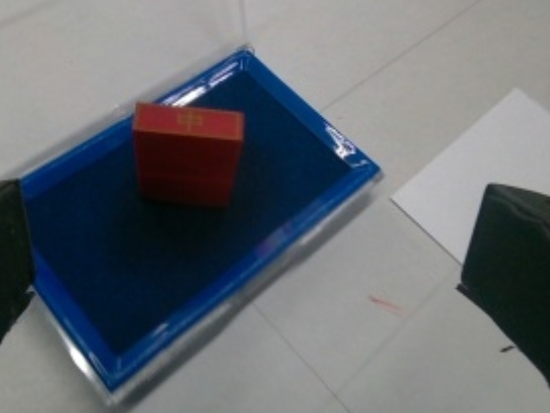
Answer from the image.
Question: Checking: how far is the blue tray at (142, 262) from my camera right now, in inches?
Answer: 6.1

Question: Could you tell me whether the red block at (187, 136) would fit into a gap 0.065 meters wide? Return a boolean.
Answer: true

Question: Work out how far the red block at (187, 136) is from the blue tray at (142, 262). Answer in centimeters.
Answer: 4.7

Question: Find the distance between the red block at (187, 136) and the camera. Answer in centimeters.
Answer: 13.7

